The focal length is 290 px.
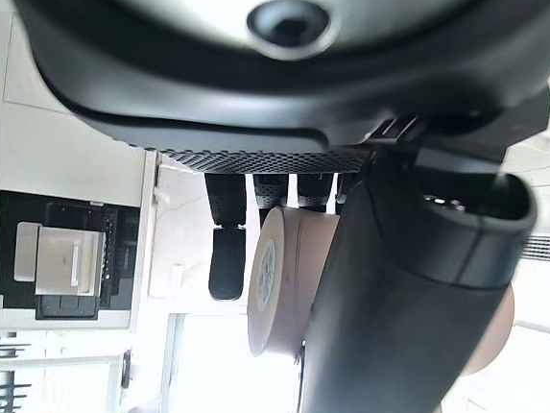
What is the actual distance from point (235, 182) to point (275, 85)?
81 millimetres

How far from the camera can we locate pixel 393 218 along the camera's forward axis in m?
0.061

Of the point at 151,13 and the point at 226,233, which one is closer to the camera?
the point at 151,13

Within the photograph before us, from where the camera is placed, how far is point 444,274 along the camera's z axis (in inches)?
2.25

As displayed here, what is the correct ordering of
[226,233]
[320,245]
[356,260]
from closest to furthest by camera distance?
[356,260], [320,245], [226,233]

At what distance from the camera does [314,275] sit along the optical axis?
10.0cm

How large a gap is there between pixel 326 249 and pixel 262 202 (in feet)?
0.193

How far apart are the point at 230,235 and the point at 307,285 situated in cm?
6.6

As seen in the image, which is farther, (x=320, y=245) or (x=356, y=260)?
(x=320, y=245)

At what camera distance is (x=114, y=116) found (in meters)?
0.061

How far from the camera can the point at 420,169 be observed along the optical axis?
0.060 m

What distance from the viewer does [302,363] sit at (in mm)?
89

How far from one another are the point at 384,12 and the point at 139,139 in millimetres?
55

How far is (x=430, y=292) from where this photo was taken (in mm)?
60

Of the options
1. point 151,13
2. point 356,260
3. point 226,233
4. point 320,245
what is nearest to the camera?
point 151,13

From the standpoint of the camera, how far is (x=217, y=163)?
0.094m

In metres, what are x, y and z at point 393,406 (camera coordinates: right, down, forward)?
(0.031, 0.053, 0.072)

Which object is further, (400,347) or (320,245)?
(320,245)

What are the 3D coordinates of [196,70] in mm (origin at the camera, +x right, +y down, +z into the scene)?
(-13, -23, 52)

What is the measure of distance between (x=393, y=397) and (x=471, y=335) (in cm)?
2.7

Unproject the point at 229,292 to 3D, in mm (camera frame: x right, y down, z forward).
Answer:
(-22, 43, 143)

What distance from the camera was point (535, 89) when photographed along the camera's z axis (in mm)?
50
